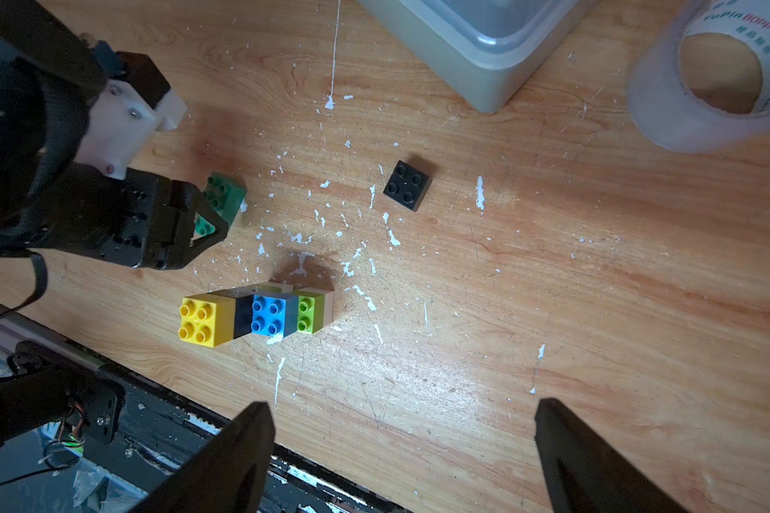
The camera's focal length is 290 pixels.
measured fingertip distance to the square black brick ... 19.3 cm.
